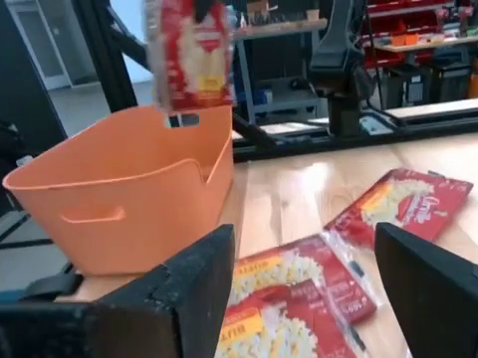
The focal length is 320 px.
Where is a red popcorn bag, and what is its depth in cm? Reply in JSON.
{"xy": [187, 39], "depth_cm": 27.8}
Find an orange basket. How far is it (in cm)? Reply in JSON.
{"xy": [121, 192], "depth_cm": 26.2}
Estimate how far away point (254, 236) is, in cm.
36.4
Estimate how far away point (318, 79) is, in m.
0.502
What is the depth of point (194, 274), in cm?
6.8
